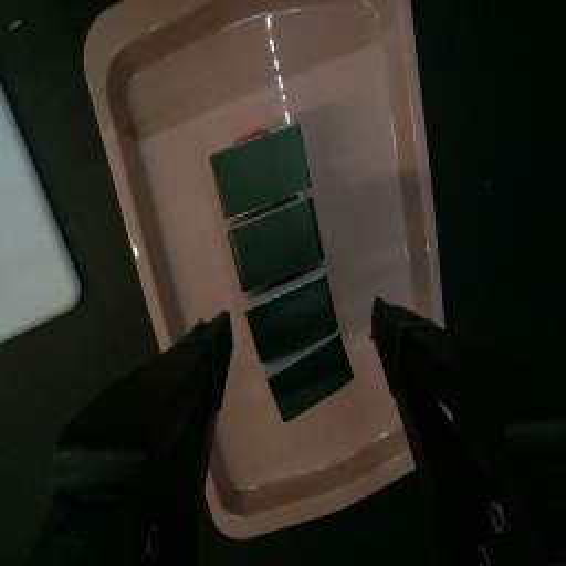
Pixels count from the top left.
**Give me the range from the camera to the sushi roll @ (284,266). [inches] Digits only.**
6.1

**Camera-to-pink tray @ (155,155) range (inches)? Digits only.**
6.8

**Camera distance of the spot at pixel (124,363) (inches)? Digits only.**
7.5

**camera to the spot at pixel (315,189) distance pls
[inches] Digits only.**
7.4

**Looking at this photo, what's the depth of the spot at pixel (49,231) (inches)? Digits only.**
6.7

**What's the additional depth of the spot at pixel (16,111) compared with the spot at pixel (116,416) (inches)? Digits only.**
3.3

**Give me the direct distance from the pink tray @ (155,155) to the sushi roll @ (284,266). [inches] Digits only.**
3.1

**From where this photo was taken, how far away is the spot at pixel (155,138) (inches)? Digits only.**
6.7

